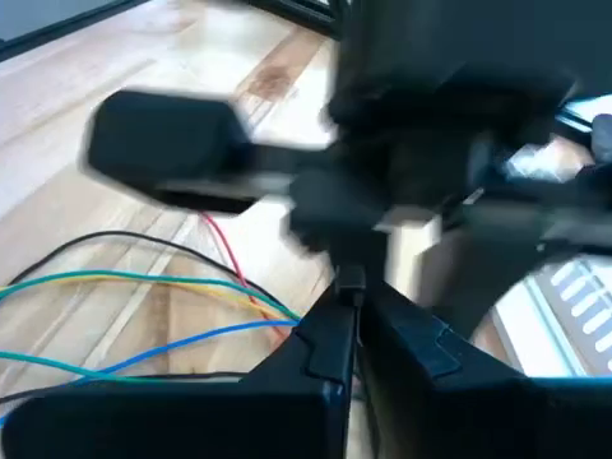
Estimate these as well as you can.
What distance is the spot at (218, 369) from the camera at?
21 cm or so.

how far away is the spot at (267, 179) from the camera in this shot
It's 12 cm away.

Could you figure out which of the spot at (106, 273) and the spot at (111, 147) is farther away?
The spot at (106, 273) sits farther back.

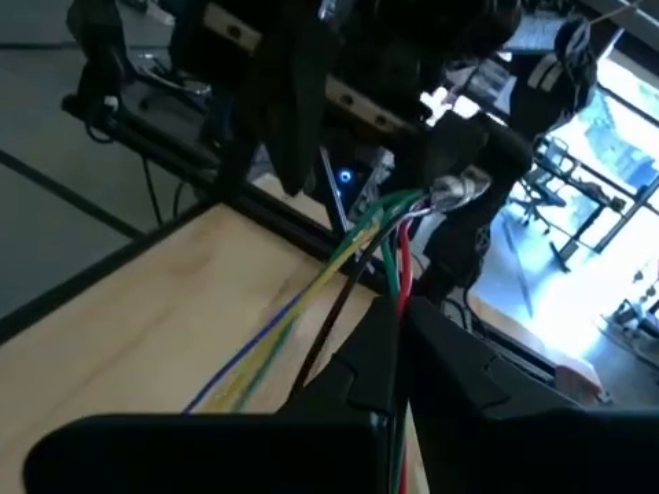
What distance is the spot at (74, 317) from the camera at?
44 cm or so.

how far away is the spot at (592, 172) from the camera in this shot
It's 343 cm away.

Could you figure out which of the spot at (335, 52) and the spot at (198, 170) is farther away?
The spot at (198, 170) sits farther back.

